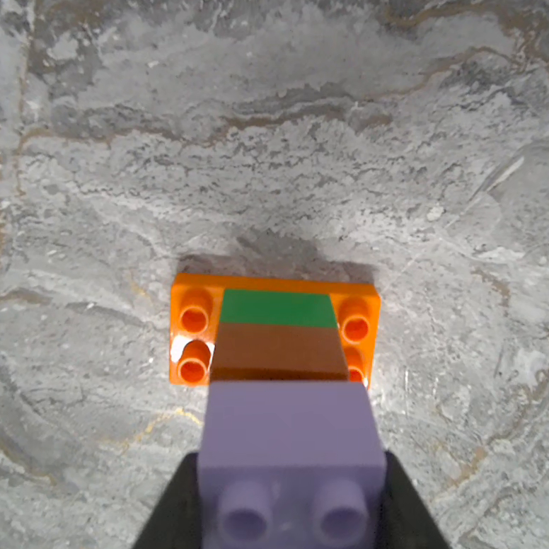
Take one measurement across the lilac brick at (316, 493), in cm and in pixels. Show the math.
True size ≈ 2.9 cm
Edge pixels: (202, 495), (380, 493)
Size in pixels = √((380 − 202)² + (495 − 493)²) = 178 px
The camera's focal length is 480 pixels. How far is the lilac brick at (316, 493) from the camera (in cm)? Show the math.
Distance from the camera = focal length × true size ÷ size in pixels = 480 × 2.9 ÷ 178 = 7.8 cm
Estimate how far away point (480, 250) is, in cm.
15.3
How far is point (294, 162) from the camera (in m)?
0.143
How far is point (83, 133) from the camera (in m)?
0.138
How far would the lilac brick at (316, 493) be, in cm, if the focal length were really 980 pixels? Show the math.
Distance from the camera = focal length × true size ÷ size in pixels = 980 × 2.9 ÷ 178 = 16.0 cm
